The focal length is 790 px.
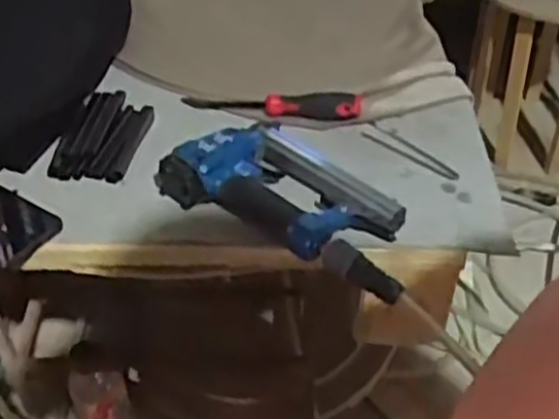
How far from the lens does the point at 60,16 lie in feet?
3.83

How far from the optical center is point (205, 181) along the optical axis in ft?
2.41

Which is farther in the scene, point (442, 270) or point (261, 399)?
point (261, 399)

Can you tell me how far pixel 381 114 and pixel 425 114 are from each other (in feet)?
0.20

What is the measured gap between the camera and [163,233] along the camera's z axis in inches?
28.32

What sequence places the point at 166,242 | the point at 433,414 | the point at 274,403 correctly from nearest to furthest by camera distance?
the point at 166,242
the point at 274,403
the point at 433,414

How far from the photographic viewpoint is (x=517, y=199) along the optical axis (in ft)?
4.57

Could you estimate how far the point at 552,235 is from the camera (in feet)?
4.37

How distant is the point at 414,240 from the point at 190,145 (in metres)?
0.23

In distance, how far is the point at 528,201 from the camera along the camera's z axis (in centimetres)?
139.0

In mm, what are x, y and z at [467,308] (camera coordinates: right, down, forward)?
(291, 153, 1229)

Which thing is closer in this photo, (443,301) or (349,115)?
(443,301)

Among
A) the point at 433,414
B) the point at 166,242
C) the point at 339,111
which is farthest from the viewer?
the point at 433,414

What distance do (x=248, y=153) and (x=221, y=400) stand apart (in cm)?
40.5

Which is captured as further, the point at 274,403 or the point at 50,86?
the point at 50,86

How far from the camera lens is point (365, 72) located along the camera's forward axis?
1.01 meters

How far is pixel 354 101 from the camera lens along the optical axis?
847 mm

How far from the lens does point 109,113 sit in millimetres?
879

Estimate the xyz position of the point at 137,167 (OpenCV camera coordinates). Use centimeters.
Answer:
(-14.7, -4.4, 81.9)

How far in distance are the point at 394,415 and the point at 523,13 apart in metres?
0.65

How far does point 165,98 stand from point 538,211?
2.521 feet

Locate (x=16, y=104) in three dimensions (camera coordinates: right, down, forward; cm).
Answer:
(-42.1, -16.8, 126.9)

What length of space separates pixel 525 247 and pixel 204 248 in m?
0.76
